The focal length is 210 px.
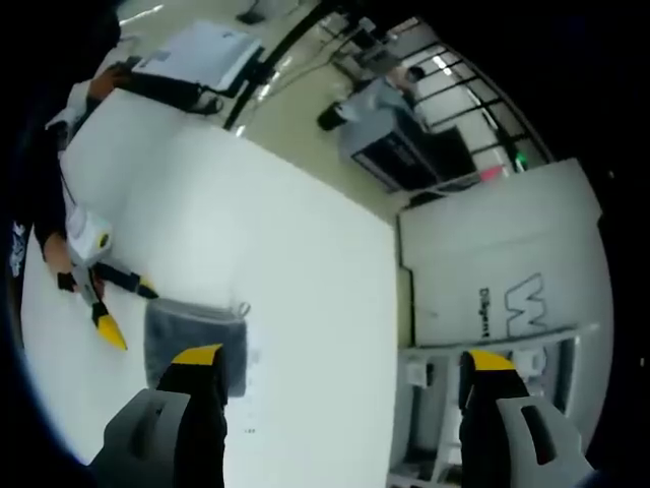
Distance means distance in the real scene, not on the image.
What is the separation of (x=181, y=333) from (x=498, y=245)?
255.1cm

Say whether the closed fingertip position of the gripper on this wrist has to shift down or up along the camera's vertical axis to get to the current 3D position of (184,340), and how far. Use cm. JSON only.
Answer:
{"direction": "down", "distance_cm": 8.2}

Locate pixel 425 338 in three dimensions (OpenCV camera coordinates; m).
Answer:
(1.009, 0.989, 2.259)

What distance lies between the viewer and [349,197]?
205.0 centimetres

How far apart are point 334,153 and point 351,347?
1.919 meters

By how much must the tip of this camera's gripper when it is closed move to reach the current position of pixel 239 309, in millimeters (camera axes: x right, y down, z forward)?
(-216, 59, 272)

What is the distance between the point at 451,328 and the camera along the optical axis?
206.8 centimetres

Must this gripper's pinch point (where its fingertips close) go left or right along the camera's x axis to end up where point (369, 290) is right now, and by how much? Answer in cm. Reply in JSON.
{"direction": "right", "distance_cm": 9.1}

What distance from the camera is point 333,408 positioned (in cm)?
49.5

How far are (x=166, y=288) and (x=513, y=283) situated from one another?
8.351ft

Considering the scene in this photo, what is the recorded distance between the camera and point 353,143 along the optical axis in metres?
1.973

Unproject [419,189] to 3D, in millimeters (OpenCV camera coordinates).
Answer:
(969, -769, 2382)

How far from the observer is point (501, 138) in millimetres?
2393

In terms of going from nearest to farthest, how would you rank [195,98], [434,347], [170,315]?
1. [170,315]
2. [195,98]
3. [434,347]

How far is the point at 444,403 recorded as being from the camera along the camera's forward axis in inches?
69.52

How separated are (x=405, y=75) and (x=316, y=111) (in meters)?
1.364

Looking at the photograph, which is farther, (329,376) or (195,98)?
(195,98)

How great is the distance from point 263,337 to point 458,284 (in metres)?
2.279

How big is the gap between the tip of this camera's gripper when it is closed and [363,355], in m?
0.572

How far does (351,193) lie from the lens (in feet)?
6.834

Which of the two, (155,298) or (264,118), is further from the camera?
(264,118)

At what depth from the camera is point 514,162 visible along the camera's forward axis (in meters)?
2.227

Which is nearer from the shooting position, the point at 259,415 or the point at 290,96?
the point at 259,415

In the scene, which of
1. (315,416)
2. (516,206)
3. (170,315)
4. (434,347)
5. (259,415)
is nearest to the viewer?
(170,315)

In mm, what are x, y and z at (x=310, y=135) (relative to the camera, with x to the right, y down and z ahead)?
(-273, -1117, 1812)

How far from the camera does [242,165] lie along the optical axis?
467mm

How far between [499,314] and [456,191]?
143.9 cm
